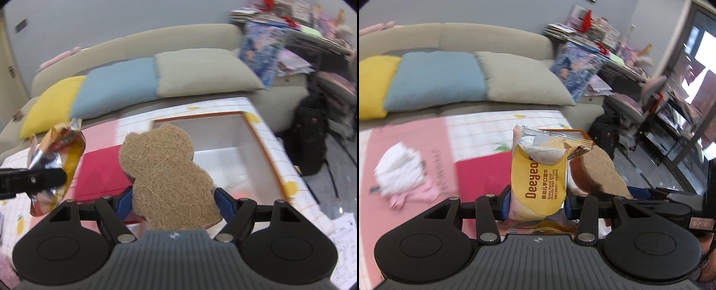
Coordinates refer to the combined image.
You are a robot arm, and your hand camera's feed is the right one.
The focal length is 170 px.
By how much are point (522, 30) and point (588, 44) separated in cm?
56.3

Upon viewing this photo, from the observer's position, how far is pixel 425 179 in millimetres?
325

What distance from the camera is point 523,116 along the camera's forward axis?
632mm

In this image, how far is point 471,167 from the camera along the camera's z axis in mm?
262

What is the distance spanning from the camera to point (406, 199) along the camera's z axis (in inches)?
10.68

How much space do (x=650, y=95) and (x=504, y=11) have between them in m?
1.457

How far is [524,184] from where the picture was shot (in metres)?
0.123

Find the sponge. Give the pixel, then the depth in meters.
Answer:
(600,175), 0.207 meters

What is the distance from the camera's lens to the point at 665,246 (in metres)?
0.043

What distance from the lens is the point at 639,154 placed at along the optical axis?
1605 mm

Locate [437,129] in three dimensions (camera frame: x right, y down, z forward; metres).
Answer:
(-0.312, -0.061, 0.446)

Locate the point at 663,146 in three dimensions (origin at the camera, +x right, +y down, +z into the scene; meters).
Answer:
(1.572, -0.035, 1.652)

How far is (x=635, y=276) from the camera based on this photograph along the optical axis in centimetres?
3.5

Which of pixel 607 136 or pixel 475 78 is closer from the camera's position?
pixel 475 78

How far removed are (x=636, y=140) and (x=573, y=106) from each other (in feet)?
3.514

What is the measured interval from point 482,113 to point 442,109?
16.5 centimetres

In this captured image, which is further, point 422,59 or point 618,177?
point 422,59

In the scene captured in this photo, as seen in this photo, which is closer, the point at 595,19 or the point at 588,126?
the point at 588,126
